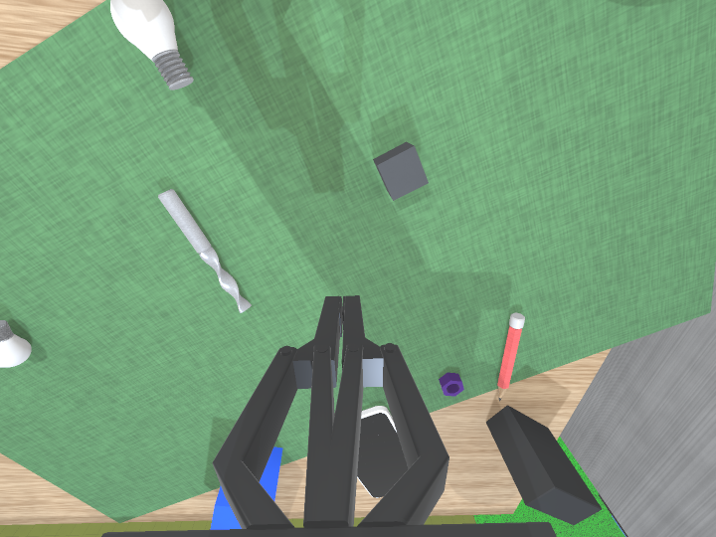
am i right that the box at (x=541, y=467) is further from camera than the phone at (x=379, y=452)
No.
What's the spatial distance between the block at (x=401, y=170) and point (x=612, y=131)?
0.145 meters.
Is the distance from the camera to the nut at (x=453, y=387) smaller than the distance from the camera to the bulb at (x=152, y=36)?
No.
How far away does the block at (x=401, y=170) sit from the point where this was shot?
0.184 meters.
